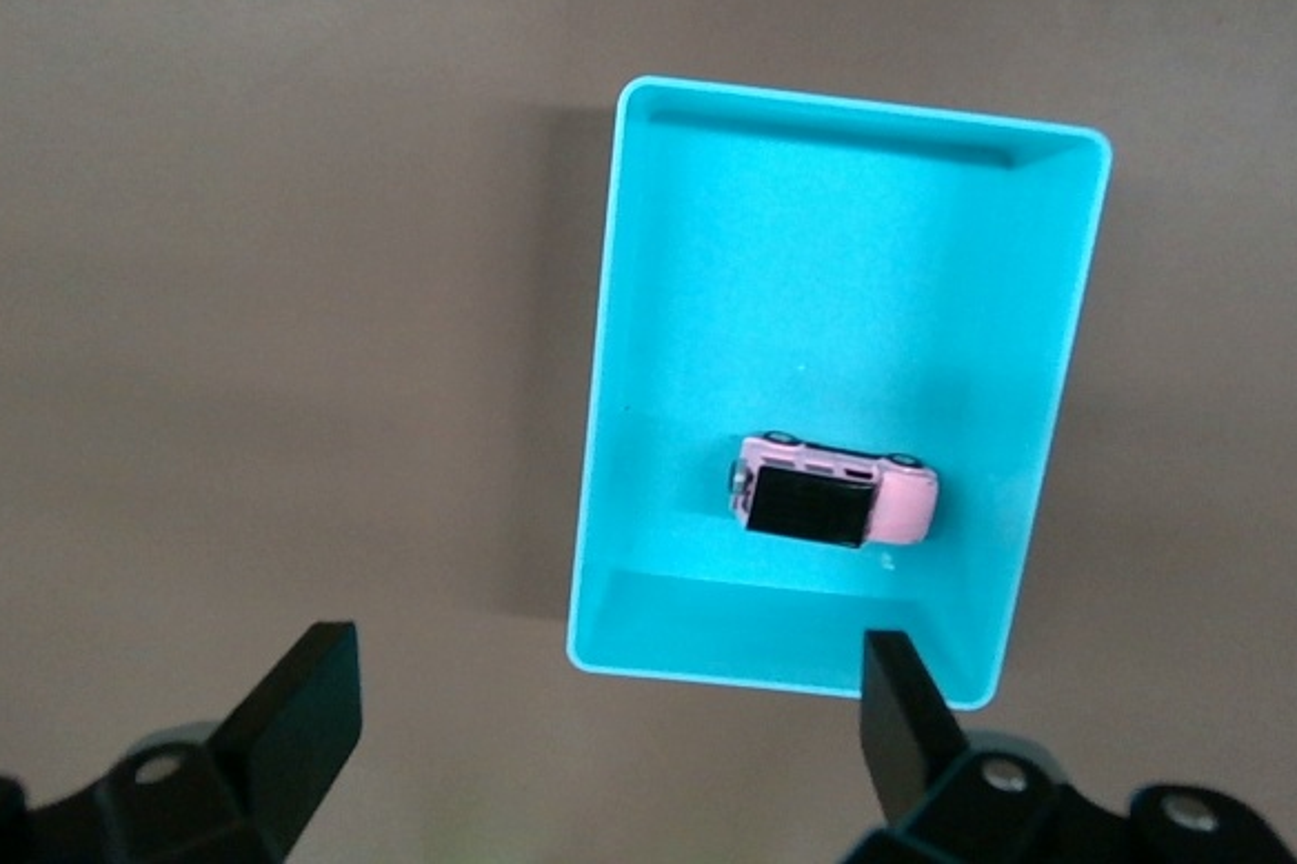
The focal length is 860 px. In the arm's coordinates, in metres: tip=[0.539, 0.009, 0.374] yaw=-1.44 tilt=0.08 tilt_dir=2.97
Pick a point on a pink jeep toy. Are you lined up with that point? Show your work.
Pink jeep toy: at (831, 496)
Where the gripper would land: (664, 315)
Error right in the image ≈ 0.097 m
Error up in the image ≈ -0.099 m
Image right, in the arm's axes = (cos(yaw), sin(yaw)) = (cos(-1.44), sin(-1.44)) = (0.130, -0.991)
Image up, in the arm's axes = (-sin(yaw), cos(yaw)) = (0.991, 0.130)
Move = error right × image right + error up × image up = 0.097 × (0.130, -0.991) + (-0.099) × (0.991, 0.130) = (-0.085, -0.109) m
Target = tip + move = (0.539, 0.009) + (-0.085, -0.109) = (0.454, -0.100) m
Distance to move = √((-0.085)² + (-0.109)²) = 0.138 m
Lined up (within 0.02 m)? 0.138 ≥ 0.02, so no
